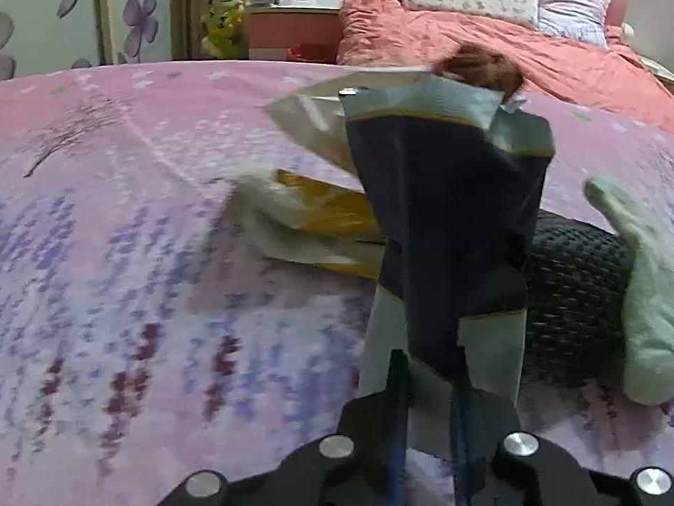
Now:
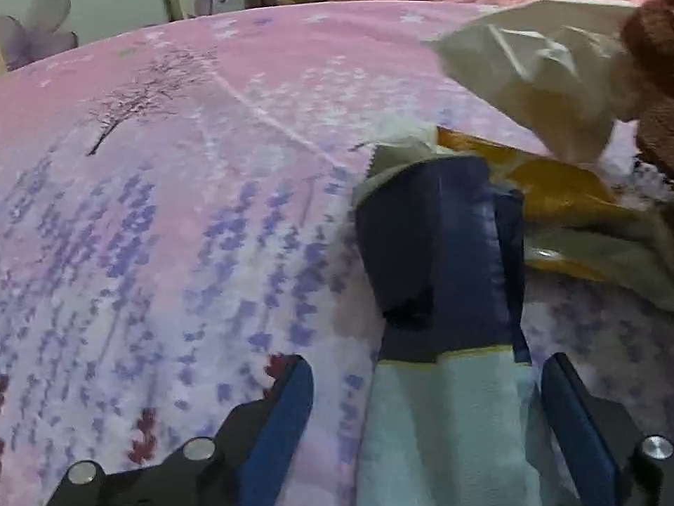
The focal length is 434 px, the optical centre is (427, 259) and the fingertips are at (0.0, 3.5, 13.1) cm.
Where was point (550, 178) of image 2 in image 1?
[356, 206]
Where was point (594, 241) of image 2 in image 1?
[377, 251]
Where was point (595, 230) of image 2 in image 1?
[379, 243]
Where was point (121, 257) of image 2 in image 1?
[48, 255]
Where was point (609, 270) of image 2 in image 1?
[377, 271]
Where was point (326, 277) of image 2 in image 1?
[188, 274]
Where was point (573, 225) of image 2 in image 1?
[362, 239]
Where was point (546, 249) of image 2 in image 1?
[341, 256]
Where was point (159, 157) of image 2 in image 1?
[80, 183]
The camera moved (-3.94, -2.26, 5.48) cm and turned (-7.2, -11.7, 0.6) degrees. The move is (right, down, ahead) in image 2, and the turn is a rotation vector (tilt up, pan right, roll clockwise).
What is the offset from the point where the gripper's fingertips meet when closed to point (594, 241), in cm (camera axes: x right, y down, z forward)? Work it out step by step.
Match in image 1: (377, 251)
Lens distortion: too large to triangulate
Depth by eye ≈ 14.2 cm
Right of the camera ≈ 5.8 cm
Down from the camera ≈ -0.6 cm
From the fingertips = (right, down, depth) − fingertips = (5.8, -0.6, 14.2) − (0.0, 3.5, 13.1) = (5.8, -4.1, 1.1) cm
Is that point where the fingertips would close? no
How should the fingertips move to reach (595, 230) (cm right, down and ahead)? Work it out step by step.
Match in image 1: (379, 243)
Lens distortion: too large to triangulate
Depth by eye ≈ 14.3 cm
Right of the camera ≈ 5.9 cm
Down from the camera ≈ -1.0 cm
From the fingertips = (right, down, depth) − fingertips = (5.9, -1.0, 14.3) − (0.0, 3.5, 13.1) = (5.9, -4.5, 1.2) cm
Is that point where the fingertips would close? no
